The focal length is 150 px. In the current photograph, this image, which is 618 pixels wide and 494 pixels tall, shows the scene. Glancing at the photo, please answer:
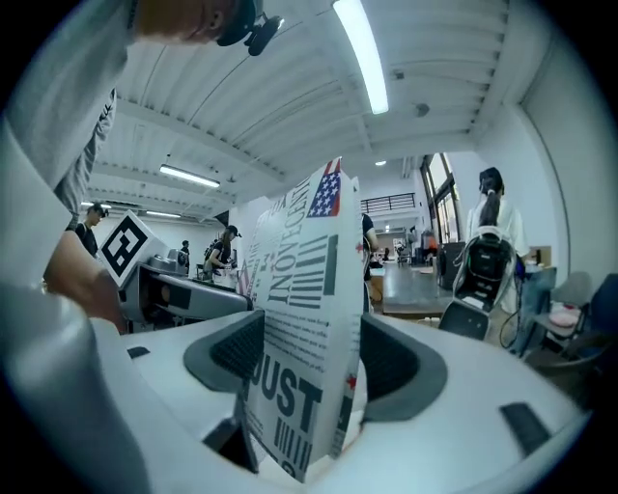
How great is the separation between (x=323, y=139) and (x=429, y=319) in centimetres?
292.7

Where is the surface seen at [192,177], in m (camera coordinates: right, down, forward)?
(-2.061, -1.166, 1.979)

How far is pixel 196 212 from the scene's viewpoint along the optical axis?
4.030 m

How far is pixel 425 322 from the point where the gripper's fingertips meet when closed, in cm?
217.3

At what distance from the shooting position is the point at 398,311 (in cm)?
177.6

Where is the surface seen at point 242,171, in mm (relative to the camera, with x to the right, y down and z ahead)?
(-1389, -1471, 2601)

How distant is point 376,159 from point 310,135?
3.621 ft

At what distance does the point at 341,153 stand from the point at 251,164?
155.7cm

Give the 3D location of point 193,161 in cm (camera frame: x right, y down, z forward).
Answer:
(-212.6, -149.0, 199.0)

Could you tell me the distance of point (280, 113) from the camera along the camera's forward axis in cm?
140.5

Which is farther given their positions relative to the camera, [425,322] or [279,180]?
[279,180]

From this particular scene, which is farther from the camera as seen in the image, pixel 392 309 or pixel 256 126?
pixel 392 309

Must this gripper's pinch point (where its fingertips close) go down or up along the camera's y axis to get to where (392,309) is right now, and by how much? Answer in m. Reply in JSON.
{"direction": "down", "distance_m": 0.882}

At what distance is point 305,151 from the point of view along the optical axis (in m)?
2.223

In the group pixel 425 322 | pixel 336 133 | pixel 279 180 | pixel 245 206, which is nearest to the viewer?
pixel 425 322

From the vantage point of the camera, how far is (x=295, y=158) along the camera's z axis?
240.0cm

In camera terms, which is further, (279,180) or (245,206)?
(245,206)

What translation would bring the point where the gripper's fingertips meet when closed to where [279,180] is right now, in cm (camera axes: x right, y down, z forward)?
(-66.2, -136.3, 273.1)

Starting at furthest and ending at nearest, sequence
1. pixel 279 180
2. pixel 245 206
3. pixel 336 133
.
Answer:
pixel 245 206
pixel 279 180
pixel 336 133

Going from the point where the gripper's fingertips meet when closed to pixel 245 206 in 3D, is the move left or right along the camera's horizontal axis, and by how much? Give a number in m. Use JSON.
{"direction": "left", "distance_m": 1.971}

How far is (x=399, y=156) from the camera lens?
1.906 metres

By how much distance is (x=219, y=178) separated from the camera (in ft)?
9.013

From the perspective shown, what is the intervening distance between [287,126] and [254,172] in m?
1.329

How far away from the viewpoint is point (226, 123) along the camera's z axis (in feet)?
4.586

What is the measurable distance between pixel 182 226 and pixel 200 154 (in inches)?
146.31

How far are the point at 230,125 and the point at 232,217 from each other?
3148 millimetres

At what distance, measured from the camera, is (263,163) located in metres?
2.431
